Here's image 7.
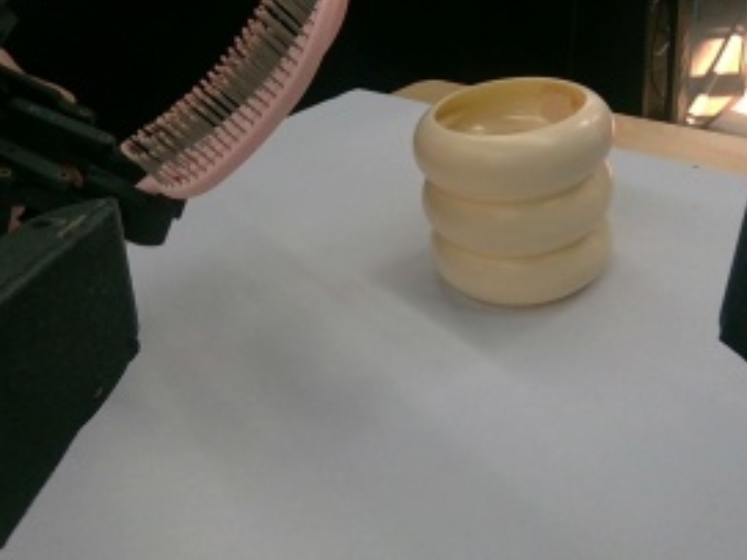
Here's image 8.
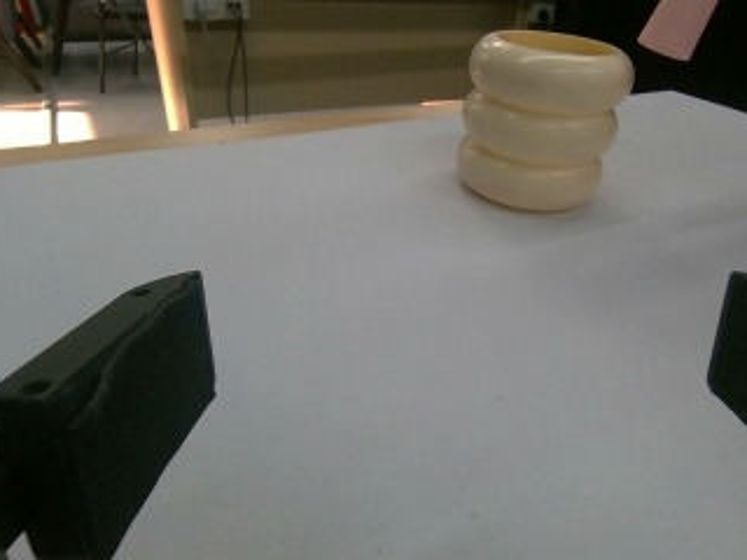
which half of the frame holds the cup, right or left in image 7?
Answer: Right.
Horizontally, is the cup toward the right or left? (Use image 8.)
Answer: Right.
